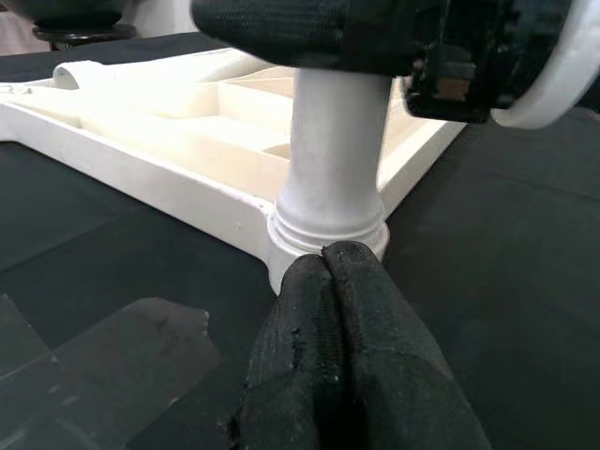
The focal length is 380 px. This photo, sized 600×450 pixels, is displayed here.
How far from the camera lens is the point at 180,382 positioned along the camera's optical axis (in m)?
0.136

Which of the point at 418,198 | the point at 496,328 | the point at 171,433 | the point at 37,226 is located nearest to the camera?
the point at 171,433

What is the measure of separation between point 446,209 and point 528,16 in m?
0.175

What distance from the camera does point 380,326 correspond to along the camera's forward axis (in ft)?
0.207

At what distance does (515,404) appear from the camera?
13.6 cm

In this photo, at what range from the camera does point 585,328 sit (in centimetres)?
16.7

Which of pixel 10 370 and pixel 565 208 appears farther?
pixel 565 208

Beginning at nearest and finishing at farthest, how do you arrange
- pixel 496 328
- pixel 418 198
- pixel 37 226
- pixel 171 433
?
pixel 171 433
pixel 496 328
pixel 37 226
pixel 418 198

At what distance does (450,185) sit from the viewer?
27.7 centimetres

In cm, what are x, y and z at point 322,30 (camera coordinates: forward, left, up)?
(9.1, -0.4, 4.7)

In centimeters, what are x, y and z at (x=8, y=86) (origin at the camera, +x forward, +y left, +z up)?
(28.9, 22.5, 10.5)

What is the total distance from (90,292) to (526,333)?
0.630ft

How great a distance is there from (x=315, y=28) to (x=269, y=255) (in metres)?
0.092

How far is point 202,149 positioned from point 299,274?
17.9 centimetres

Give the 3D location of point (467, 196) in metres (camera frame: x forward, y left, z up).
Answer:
(0.265, -0.114, 0.020)

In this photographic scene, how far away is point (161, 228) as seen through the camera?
0.703ft

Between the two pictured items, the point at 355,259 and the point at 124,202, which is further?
the point at 124,202

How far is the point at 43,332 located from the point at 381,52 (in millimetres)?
159

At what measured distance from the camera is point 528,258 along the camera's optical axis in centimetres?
20.9

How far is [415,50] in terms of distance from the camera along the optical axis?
0.303 ft

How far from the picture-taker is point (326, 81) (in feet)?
0.349

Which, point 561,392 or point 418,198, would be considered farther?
point 418,198

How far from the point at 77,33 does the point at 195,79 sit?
2.347ft
